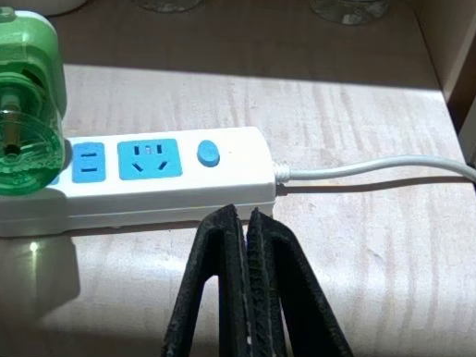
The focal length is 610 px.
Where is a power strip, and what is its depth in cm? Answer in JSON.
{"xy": [147, 178], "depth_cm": 31.0}
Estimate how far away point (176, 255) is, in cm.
30.9
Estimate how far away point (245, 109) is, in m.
0.397
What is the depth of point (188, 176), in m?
0.312
